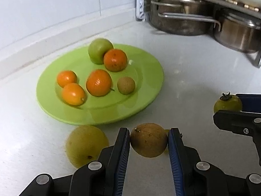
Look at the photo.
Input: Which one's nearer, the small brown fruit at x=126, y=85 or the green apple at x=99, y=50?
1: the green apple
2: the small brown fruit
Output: 2
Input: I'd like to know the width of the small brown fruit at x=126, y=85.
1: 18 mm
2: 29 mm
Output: 2
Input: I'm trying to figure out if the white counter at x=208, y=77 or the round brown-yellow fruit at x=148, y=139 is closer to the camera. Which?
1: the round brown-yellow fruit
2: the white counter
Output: 1
